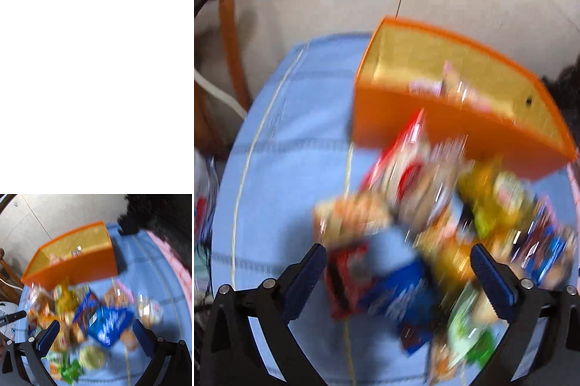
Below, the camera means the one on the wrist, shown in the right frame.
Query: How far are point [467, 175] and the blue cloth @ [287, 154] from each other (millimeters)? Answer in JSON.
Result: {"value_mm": 254}
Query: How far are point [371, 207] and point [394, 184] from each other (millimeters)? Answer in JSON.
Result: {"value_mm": 41}
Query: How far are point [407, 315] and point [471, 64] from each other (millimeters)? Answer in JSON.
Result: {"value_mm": 442}
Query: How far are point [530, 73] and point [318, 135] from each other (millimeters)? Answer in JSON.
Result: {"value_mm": 439}
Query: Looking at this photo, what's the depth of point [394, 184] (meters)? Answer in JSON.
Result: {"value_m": 0.172}
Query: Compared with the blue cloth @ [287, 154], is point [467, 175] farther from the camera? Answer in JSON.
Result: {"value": false}
